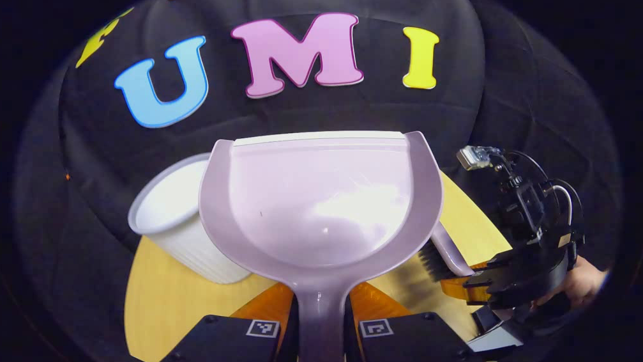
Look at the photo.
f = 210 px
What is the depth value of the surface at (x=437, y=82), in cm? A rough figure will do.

It's about 53 cm away.

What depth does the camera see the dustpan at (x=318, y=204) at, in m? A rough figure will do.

Looks like 0.15 m.

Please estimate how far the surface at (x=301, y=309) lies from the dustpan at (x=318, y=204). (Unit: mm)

I get 86 mm.

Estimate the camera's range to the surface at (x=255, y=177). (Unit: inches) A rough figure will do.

Depth: 6 in.

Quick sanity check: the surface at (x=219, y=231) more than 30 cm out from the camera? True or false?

False.

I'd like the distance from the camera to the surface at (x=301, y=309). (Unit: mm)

I'd say 90 mm.

